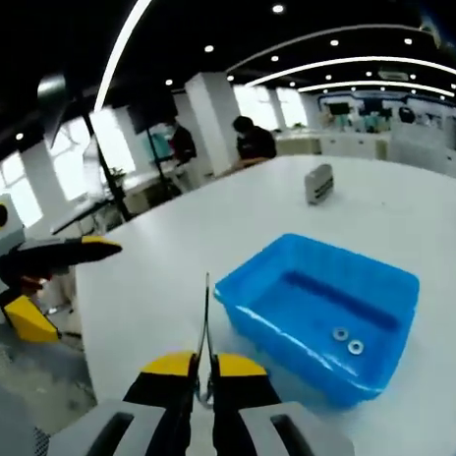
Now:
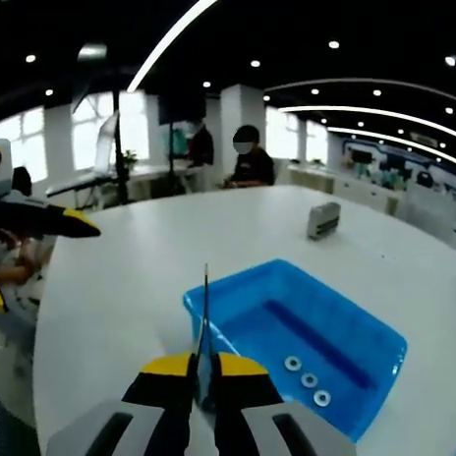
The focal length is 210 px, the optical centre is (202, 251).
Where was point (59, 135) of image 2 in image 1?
[43, 173]
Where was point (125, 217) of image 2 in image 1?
[133, 231]
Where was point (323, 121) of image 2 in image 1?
[292, 84]
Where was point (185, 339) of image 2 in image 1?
[223, 326]
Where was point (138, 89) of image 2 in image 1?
[104, 106]
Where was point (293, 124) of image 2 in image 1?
[264, 95]
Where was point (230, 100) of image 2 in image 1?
[196, 91]
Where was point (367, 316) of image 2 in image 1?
[376, 265]
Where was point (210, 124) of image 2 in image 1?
[184, 119]
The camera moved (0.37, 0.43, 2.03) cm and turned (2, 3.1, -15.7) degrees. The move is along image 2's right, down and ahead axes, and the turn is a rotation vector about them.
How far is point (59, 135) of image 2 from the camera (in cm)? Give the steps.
In image 1: (43, 173)
Lens distortion: too large to triangulate
Depth ≈ 281.0 cm
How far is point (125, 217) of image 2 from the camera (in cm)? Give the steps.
In image 1: (133, 231)
Lens distortion: small
With the camera's turn undone = (133, 231) rotated by (-2, -3.1, 15.7) degrees = (128, 218)
Parallax in x = 128 - 125 = 3 px, too small to triangulate
Depth ≈ 55.5 cm
